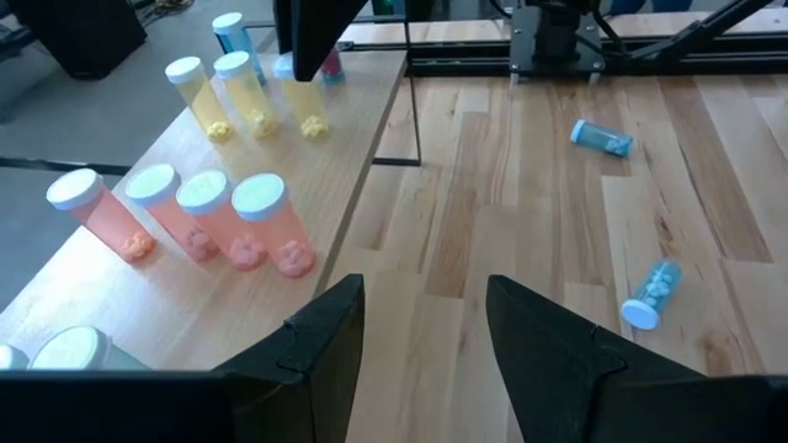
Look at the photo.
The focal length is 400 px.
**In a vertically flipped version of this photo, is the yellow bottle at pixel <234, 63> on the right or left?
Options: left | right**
left

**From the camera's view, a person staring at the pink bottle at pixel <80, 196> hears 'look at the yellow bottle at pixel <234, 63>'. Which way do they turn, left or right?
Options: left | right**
right

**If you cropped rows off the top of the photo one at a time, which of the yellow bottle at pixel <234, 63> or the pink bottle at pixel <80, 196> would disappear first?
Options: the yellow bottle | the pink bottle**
the yellow bottle

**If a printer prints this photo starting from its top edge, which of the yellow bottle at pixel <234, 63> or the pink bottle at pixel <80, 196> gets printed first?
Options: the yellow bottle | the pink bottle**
the yellow bottle

